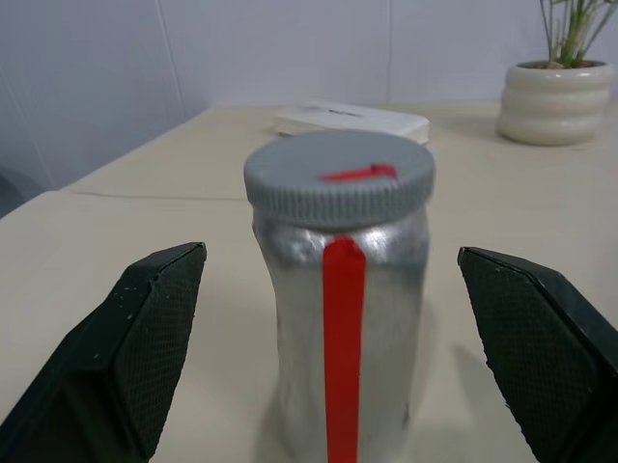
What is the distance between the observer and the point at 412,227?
80mm

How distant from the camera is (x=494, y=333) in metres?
0.084

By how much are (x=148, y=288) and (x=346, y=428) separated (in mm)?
58

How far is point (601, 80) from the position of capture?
39.0cm

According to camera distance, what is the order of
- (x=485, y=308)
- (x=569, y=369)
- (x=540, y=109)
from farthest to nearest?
1. (x=540, y=109)
2. (x=485, y=308)
3. (x=569, y=369)

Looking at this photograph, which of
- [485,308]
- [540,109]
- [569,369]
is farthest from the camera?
[540,109]

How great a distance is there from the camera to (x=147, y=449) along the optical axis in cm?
6.7

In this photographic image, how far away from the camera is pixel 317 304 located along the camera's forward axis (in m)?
0.080

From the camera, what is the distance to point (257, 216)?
0.082 meters

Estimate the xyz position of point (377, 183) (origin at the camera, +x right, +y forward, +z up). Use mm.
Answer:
(13, 72, 9)

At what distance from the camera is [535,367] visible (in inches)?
2.75

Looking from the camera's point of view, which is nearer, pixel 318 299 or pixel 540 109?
pixel 318 299

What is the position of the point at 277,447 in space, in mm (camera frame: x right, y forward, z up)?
(-12, 140, -80)

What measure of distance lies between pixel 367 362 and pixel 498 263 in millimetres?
37

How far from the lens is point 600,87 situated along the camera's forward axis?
39.2 centimetres

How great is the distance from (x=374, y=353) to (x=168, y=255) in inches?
2.01

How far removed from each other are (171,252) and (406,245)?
0.055 metres

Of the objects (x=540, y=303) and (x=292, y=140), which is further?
(x=292, y=140)

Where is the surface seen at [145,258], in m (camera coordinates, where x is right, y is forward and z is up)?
(-0.036, 0.084, -0.006)

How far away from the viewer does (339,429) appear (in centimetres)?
9.2

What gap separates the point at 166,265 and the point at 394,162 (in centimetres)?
5.3

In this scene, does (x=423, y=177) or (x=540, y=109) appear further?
(x=540, y=109)

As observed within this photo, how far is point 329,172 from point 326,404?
0.054 m
